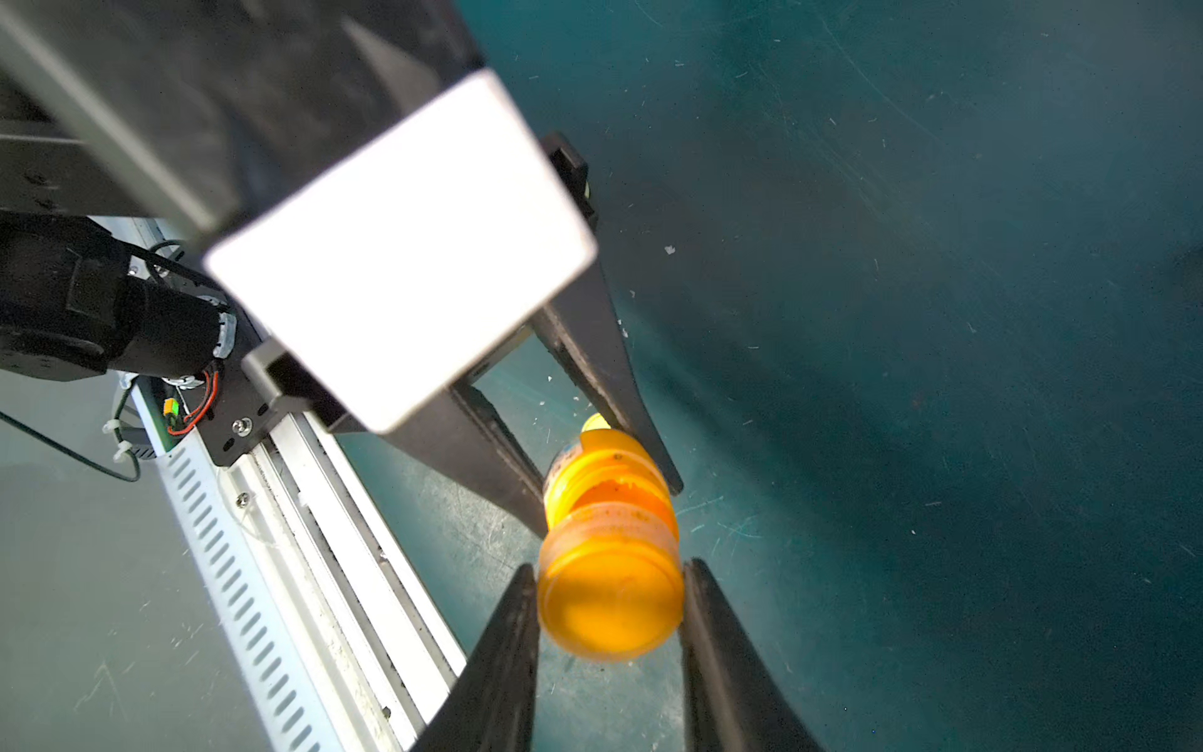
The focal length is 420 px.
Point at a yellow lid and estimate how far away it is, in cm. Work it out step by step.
Location: (611, 583)
Edges: (537, 581), (683, 581)
Span in the image = 683 − 537 = 146 px
Real span ≈ 3.0 cm
Distance = focal length × real span ÷ span in the image = 420 × 3.0 ÷ 146 = 8.6 cm
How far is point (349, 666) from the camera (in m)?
0.270
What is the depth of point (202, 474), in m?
0.328
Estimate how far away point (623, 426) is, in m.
0.129
